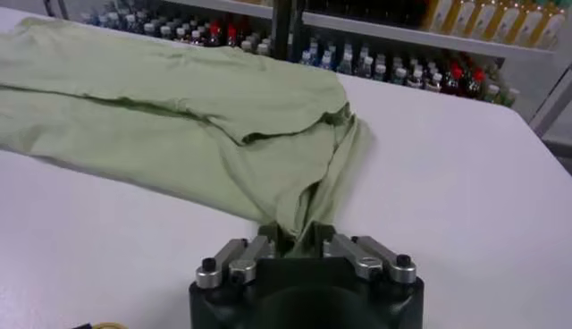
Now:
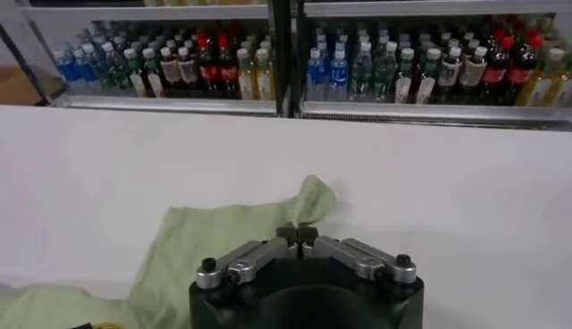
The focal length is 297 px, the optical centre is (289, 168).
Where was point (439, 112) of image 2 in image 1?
hidden
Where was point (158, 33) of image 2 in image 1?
[176, 16]
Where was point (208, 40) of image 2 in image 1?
[219, 30]
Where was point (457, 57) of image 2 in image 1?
[418, 78]
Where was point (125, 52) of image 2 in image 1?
[145, 25]
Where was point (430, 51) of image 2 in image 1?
[398, 69]
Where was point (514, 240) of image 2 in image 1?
[380, 122]
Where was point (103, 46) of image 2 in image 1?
[126, 16]
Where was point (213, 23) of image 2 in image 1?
[225, 16]
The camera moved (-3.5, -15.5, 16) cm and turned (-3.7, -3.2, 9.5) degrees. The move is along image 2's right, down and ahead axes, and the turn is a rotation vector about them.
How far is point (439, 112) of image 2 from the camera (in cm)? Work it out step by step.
Match in image 1: hidden, so can't triangulate
Depth by eye ~ 97.4 cm
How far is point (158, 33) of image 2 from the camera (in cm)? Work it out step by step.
Match in image 1: (176, 16)
Lens distortion: small
With the camera's turn undone = (176, 16) rotated by (3.7, 3.2, -9.5) degrees = (166, 15)
Disparity in y = 15 - 33 = -18 px
Pixels from centre = 15 - 168 = -153 px
Depth = (focal length * move down - pixels from centre * move ahead) / disparity = (297 * (-15.5) - (-153) * 16) / (-18) = (-4603.5 - (-2448)) / (-18) = -2155.5 / (-18) = 119.8 cm
